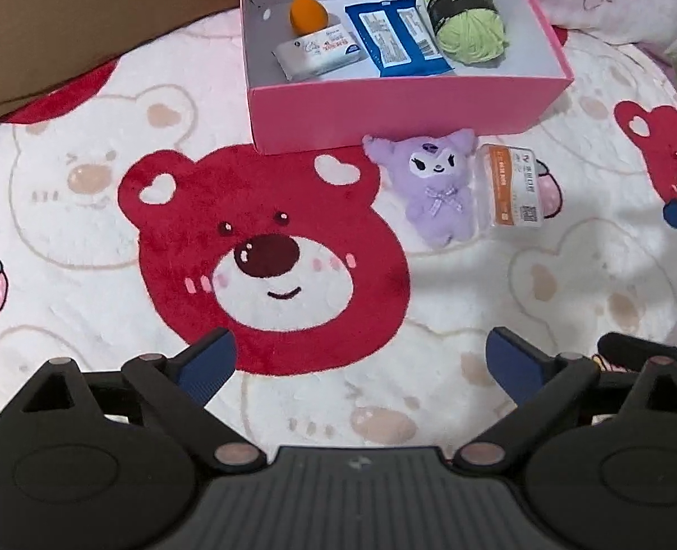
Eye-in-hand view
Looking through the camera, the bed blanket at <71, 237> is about 0.341 metres away.
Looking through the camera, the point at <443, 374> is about 0.346 metres away.
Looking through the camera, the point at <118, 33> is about 0.346 metres away.
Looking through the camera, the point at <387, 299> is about 0.359 metres away.
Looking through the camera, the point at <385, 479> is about 0.056 metres away.
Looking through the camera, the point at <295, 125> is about 0.327 metres away.
